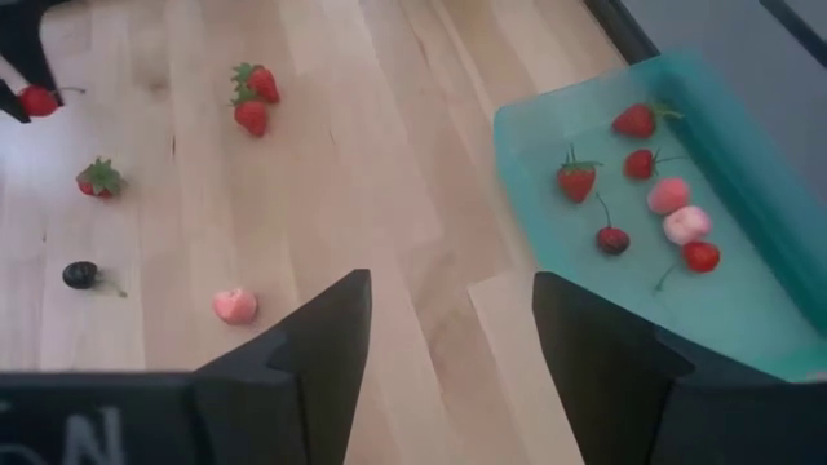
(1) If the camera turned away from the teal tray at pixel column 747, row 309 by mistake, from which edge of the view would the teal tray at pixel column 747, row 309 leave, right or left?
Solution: Right.
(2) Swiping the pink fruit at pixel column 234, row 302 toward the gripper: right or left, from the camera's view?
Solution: Right.
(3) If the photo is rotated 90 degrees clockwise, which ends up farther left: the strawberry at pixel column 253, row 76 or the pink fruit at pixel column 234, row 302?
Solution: The pink fruit.
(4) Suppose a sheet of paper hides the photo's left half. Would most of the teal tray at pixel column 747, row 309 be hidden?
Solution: No.
